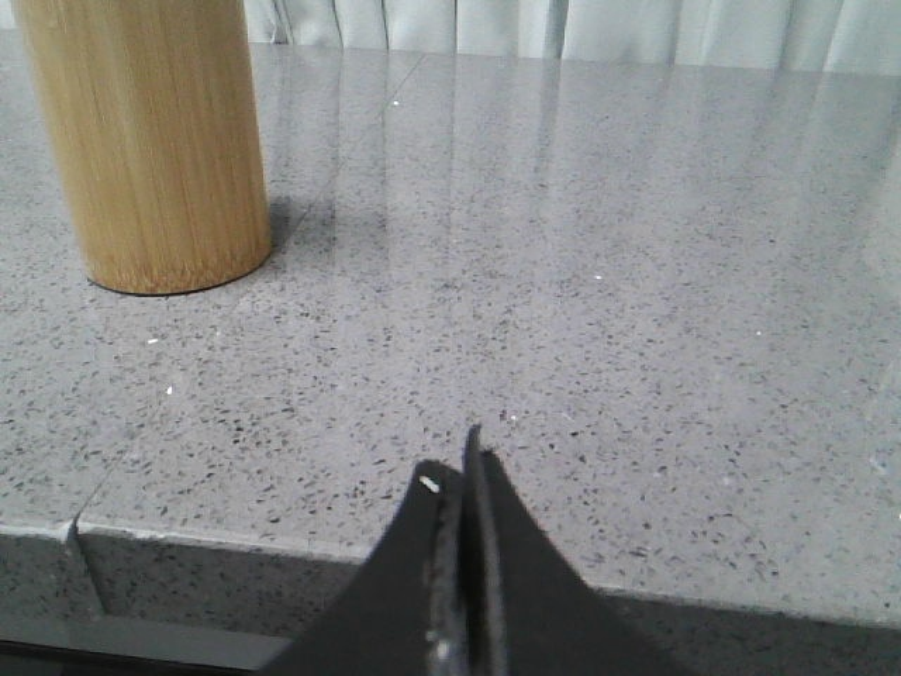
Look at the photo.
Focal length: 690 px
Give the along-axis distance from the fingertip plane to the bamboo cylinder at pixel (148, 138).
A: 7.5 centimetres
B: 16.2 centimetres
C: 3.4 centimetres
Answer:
B
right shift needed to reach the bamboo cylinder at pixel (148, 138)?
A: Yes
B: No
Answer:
B
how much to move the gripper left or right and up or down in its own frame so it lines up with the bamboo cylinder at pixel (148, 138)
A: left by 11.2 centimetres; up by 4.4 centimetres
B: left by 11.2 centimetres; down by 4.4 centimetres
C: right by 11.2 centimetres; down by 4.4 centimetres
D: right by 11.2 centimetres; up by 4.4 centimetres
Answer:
A
